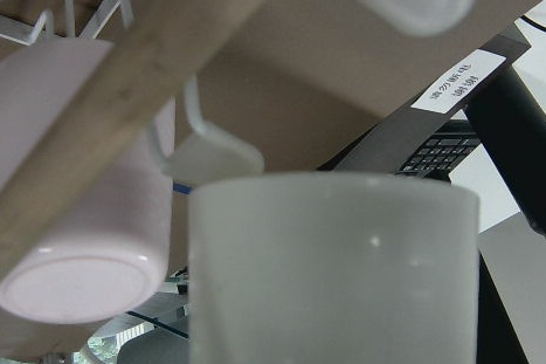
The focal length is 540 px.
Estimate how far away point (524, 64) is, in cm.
62.3
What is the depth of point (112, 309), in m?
0.190
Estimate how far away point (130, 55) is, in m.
0.086
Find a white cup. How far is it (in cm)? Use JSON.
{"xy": [333, 293], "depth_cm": 9.2}
